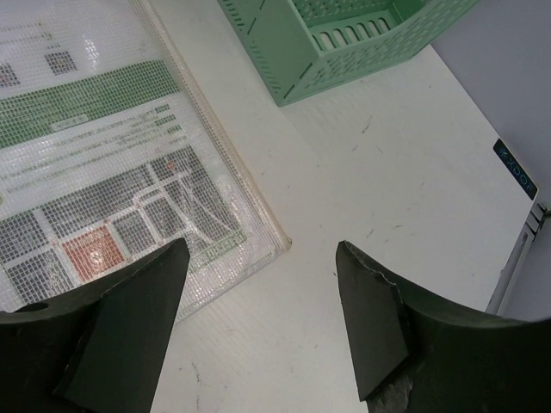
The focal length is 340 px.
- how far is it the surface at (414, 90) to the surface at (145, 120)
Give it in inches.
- ~14.7 inches
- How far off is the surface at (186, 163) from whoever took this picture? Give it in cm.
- ~31.0 centimeters
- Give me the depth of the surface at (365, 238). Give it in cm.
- ~37.6 centimeters
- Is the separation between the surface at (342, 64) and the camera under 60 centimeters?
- yep
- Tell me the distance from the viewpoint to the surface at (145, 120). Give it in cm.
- ~30.4 centimeters
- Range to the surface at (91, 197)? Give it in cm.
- ~27.2 centimeters
